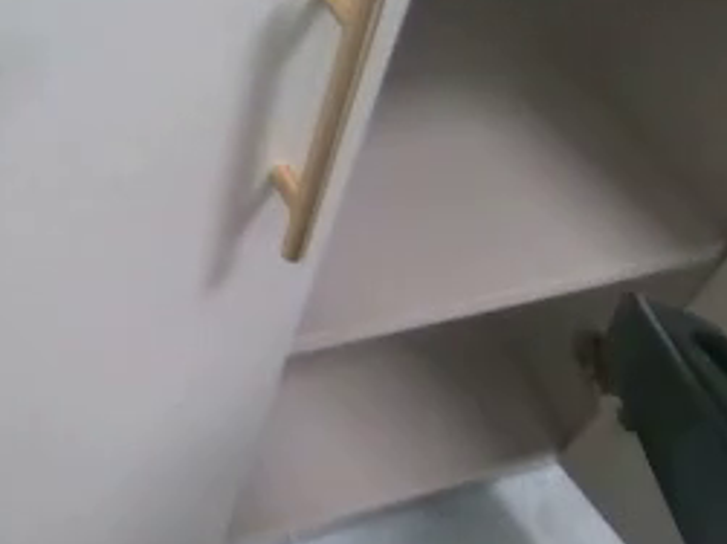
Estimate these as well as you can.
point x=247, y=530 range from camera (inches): 32
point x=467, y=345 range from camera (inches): 40
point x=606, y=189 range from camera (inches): 31
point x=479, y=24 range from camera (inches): 35
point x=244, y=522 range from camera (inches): 32
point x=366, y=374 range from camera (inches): 37
